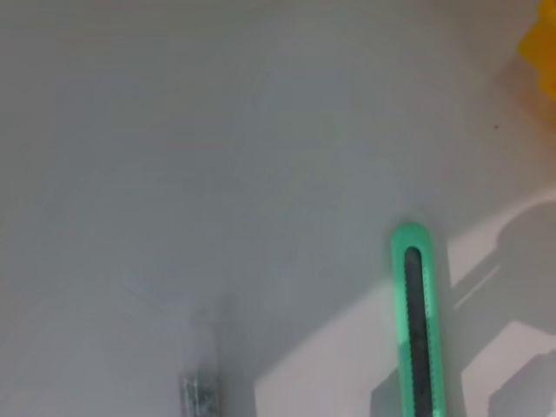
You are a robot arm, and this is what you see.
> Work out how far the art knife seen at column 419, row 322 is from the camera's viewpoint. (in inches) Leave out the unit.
7.7
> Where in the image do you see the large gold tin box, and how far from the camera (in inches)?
Not in the image.
